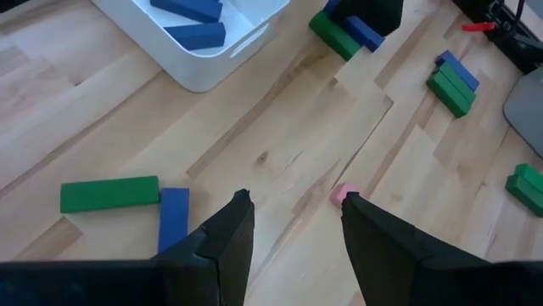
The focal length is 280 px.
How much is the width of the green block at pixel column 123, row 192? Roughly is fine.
approx. 1 inch
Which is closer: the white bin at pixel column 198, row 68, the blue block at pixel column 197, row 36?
the white bin
